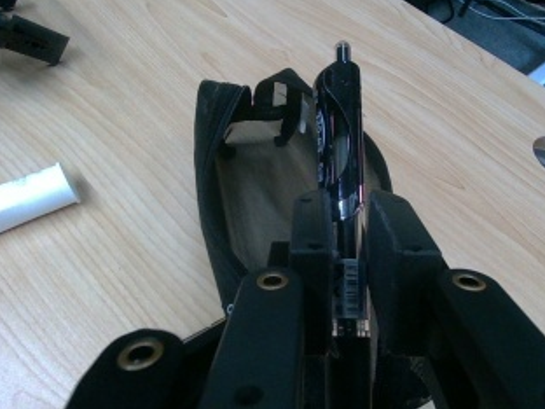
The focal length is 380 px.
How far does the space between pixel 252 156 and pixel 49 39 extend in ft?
0.567

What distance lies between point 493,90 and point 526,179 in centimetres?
10.9

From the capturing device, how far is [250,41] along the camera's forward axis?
1.173ft

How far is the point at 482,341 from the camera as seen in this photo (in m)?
0.053

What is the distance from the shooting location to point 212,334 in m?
0.071

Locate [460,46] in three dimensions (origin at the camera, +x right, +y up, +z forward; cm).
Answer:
(19.9, 16.8, 38.4)

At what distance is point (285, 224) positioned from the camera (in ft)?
0.817

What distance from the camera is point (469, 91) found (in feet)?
1.124

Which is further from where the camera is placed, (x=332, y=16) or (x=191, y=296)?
(x=332, y=16)

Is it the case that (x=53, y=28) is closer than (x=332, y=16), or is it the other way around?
(x=53, y=28)

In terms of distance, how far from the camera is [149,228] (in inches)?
9.54

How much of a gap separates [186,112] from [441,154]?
0.671 feet

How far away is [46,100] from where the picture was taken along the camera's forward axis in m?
0.295

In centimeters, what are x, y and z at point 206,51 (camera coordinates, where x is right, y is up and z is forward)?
(-5.7, 13.6, 34.3)

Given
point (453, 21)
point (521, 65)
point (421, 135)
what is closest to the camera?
point (421, 135)

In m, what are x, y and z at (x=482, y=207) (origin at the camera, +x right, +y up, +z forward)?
(0.157, -0.002, 0.269)

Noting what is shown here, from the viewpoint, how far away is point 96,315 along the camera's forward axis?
0.692ft

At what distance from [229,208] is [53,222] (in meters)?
0.104

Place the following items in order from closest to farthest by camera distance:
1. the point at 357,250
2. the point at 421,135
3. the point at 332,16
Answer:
the point at 357,250
the point at 421,135
the point at 332,16

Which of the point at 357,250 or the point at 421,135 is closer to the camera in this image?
the point at 357,250

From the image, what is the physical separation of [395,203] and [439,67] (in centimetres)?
32.8

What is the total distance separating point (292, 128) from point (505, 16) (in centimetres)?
185.3

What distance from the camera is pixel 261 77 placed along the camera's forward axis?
12.98 inches
